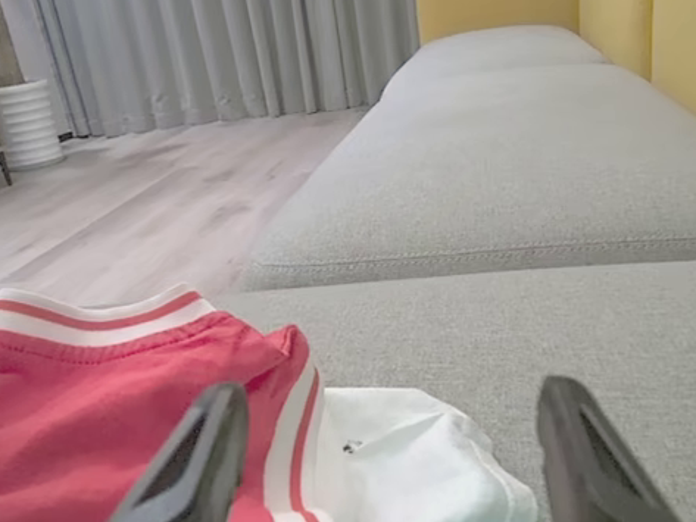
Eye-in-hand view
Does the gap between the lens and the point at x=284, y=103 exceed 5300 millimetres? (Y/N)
N.
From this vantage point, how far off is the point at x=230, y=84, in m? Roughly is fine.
Estimated at 3.98 metres.
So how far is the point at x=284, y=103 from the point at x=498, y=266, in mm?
Roughly 3433 millimetres.
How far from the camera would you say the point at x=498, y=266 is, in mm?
It's about 649 millimetres away.
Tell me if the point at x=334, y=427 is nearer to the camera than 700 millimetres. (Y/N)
Y.
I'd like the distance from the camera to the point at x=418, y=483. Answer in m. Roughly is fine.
About 0.24 metres from the camera.
